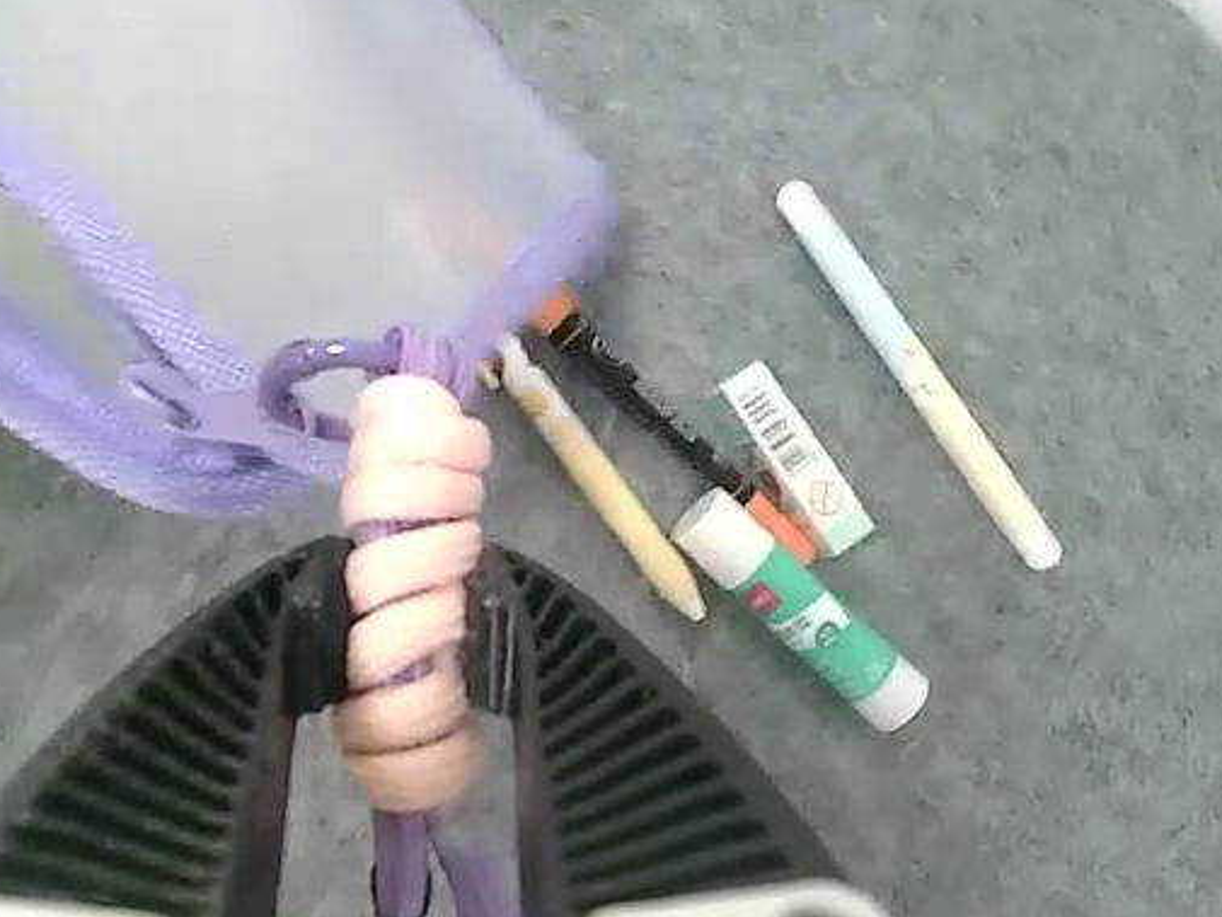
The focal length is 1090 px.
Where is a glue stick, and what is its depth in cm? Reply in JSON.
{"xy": [807, 620], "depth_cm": 30.0}
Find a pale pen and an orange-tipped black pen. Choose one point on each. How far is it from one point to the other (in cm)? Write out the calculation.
Pale pen: pixel (913, 381), depth ≈ 33.8 cm
Orange-tipped black pen: pixel (647, 407), depth ≈ 31.8 cm
Offset across the image ≈ 8.5 cm
Depth offset = 33.8 - 31.8 = 2.0 cm
Distance = sqrt(offset across the image^2 + depth offset^2) = sqrt(8.5^2 + 2.0^2) = 8.7 cm
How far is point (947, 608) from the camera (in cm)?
33.1
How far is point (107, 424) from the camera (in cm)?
17.3
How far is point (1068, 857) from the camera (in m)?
0.319
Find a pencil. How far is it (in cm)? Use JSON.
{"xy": [601, 477], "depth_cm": 30.6}
